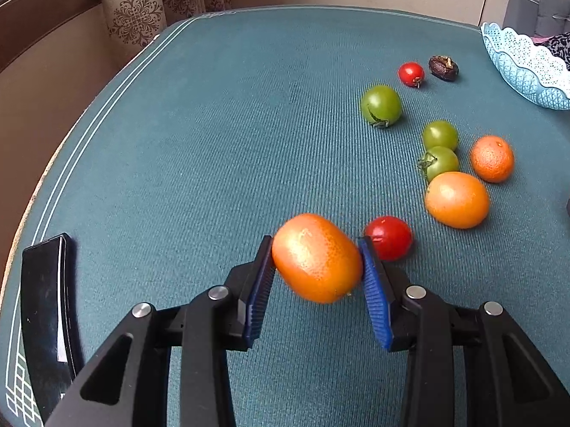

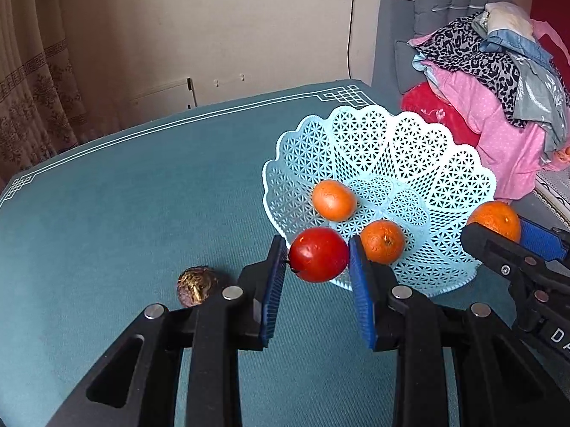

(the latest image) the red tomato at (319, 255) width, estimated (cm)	2.7
